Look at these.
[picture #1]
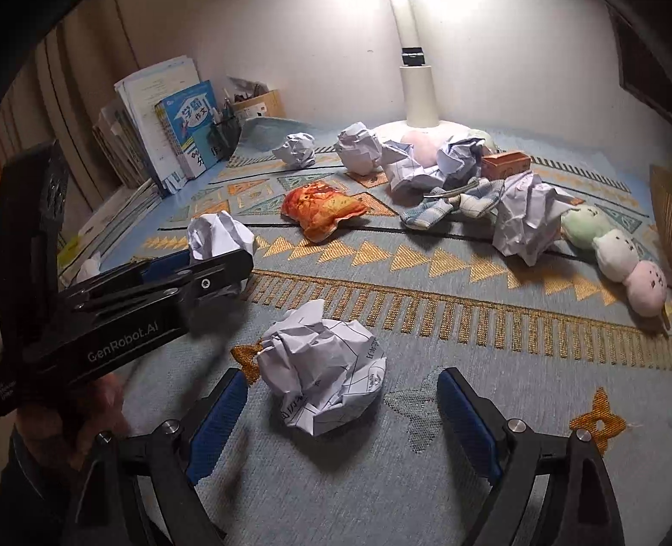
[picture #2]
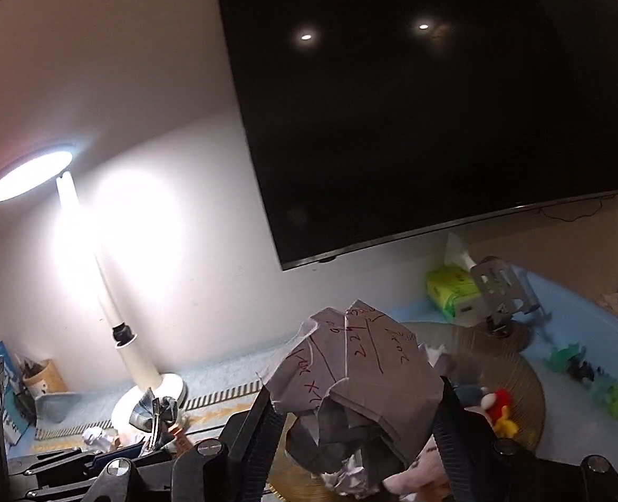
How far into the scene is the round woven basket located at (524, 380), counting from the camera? Approximately 22.9 cm
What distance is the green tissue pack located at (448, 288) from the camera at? Approximately 46.7 cm
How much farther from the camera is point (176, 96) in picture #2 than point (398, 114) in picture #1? 6.2 cm
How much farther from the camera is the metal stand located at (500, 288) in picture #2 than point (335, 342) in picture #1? 26.9 cm
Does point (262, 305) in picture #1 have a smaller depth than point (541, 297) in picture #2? Yes
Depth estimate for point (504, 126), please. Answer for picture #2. Approximately 40.2 cm
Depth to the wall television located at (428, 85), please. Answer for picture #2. Approximately 38.8 cm
